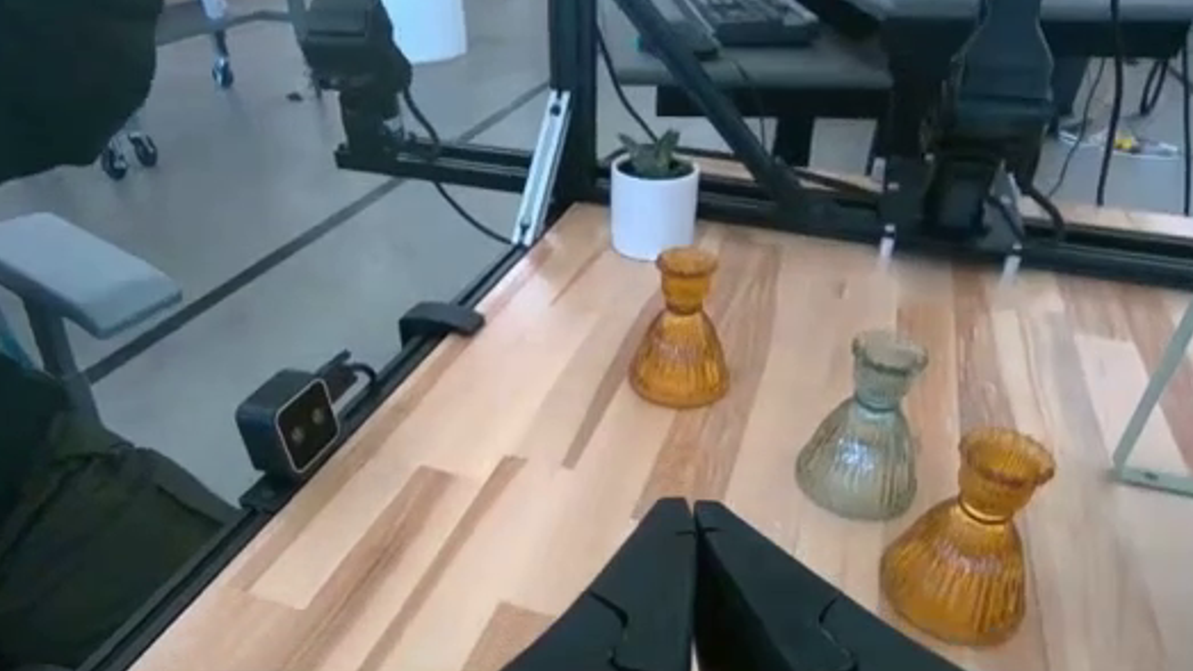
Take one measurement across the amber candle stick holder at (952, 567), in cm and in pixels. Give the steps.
True size ≈ 9.8 cm
Edges: (942, 637), (986, 430)
Size in pixels = √((986 − 942)² + (637 − 430)²) = 212 px
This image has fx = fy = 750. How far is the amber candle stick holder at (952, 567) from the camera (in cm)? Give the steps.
Depth = focal length × true size / size in pixels = 750 × 9.8 / 212 = 34.7 cm
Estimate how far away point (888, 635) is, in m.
0.066
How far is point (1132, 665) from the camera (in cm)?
33.5
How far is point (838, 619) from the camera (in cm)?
6.8
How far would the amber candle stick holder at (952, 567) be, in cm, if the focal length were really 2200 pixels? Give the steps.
Depth = focal length × true size / size in pixels = 2200 × 9.8 / 212 = 101.7 cm
